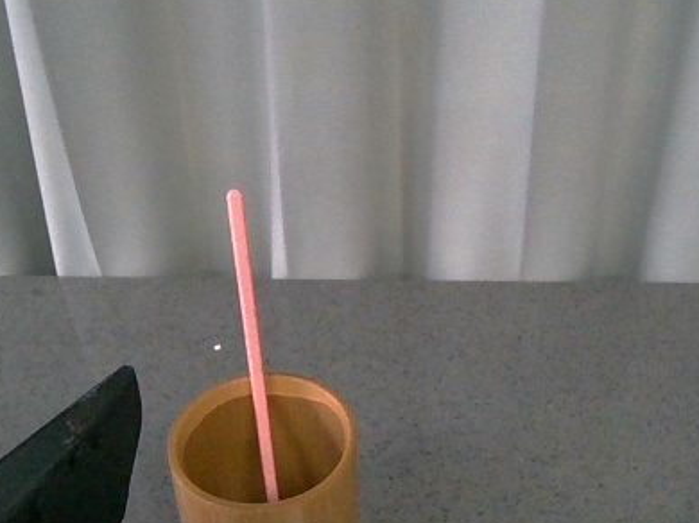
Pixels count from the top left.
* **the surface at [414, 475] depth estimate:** 18.0 in
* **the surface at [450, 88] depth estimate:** 21.9 in
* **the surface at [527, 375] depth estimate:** 21.0 in
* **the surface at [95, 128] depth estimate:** 22.6 in
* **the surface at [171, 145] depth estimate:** 23.9 in
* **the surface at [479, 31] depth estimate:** 20.6 in
